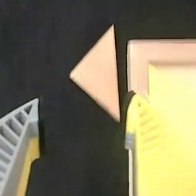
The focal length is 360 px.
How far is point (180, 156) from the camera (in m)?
0.100
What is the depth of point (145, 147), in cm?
10.4
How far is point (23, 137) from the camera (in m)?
0.107
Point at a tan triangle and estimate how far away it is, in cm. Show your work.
Position in the image: (98, 71)
Edges: (69, 75), (116, 72)
Apparent size = √((116 − 69)² + (75 − 72)²) = 47 px
True size ≈ 2.4 cm
Distance from the camera = focal length × true size / apparent size = 360 × 2.4 / 47 = 18.4 cm
